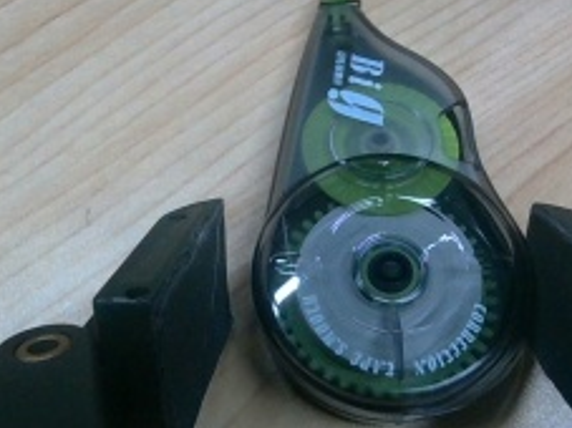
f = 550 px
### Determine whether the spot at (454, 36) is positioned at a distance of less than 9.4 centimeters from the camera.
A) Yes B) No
B

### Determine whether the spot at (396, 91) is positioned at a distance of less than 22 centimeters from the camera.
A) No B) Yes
B

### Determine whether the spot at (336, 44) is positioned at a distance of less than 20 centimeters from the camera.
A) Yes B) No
A

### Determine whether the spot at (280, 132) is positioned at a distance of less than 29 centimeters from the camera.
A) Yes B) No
A

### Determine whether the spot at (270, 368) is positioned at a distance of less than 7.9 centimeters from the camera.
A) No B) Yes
A

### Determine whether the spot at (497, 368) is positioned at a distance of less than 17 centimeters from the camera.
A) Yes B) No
A

